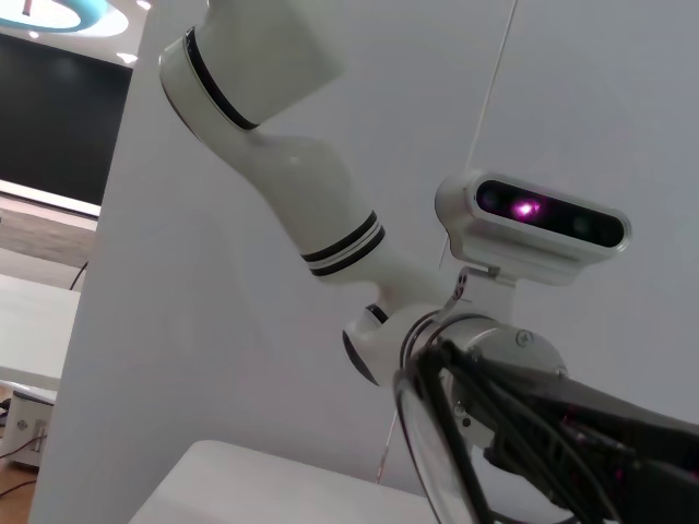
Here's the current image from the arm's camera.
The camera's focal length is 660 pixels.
Seen from the camera, the surface at (599, 46) lies at a depth of 29.2in.
Seen from the camera, the surface at (498, 501) lies at a depth of 30.8in.
Seen from the camera, the surface at (312, 392) lies at a depth of 30.7in.
Seen from the camera, the surface at (252, 253) lies at a depth of 30.1in.
Seen from the camera, the surface at (292, 185) lies at a depth of 15.9in.
Seen from the camera, the surface at (607, 373) lies at a depth of 30.3in.
